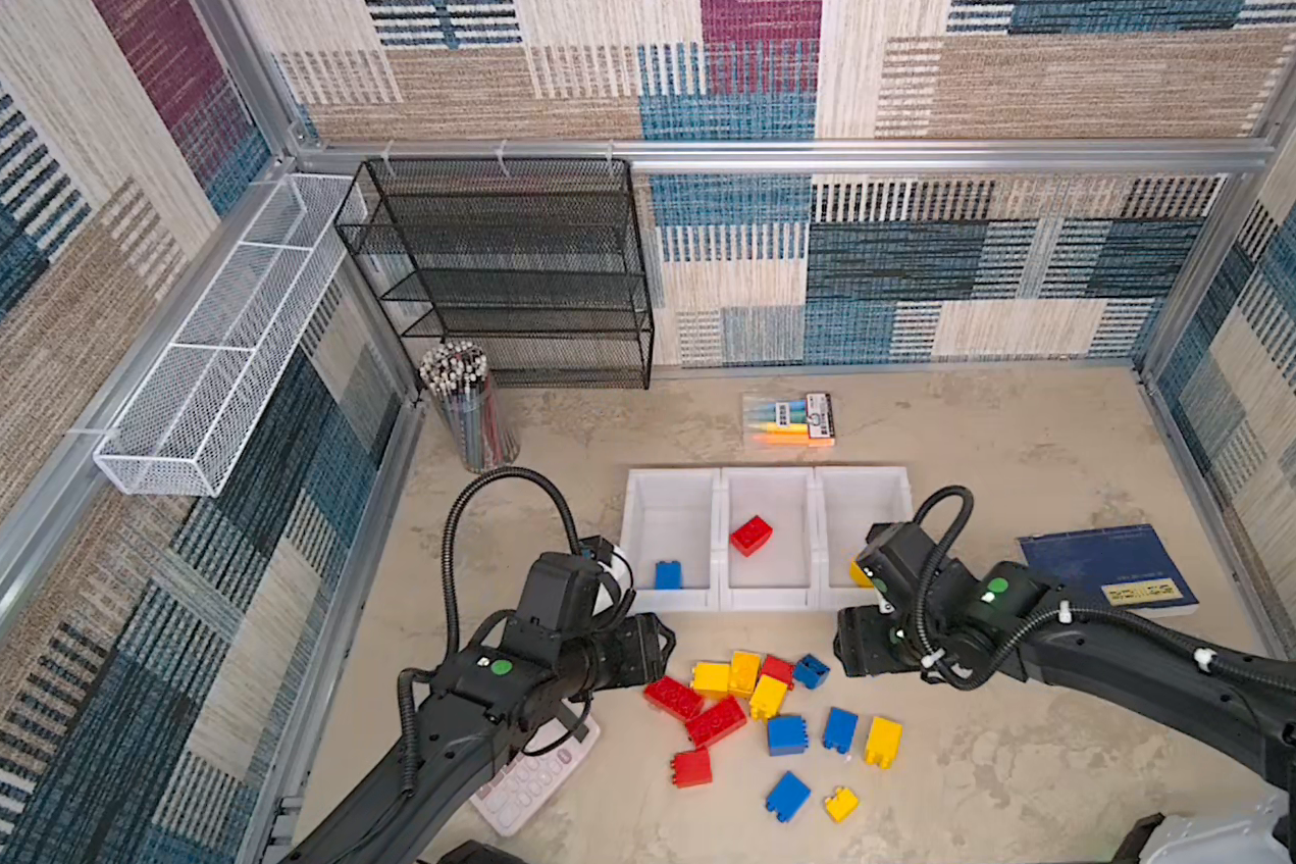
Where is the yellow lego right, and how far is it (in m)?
(884, 737), 0.843 m
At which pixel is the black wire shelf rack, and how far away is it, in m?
(533, 266), 1.112 m
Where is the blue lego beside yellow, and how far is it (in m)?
(841, 724), 0.872 m
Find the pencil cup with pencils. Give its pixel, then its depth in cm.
(460, 378), 97.7 cm
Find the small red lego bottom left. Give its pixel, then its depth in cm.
(689, 768), 84.6 cm
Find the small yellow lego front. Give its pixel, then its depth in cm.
(843, 803), 81.4 cm
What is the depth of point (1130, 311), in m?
1.200
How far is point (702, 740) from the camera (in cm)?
85.8
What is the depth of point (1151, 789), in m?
0.834
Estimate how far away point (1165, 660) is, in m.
0.506
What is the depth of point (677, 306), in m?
1.175
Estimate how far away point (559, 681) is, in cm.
61.6
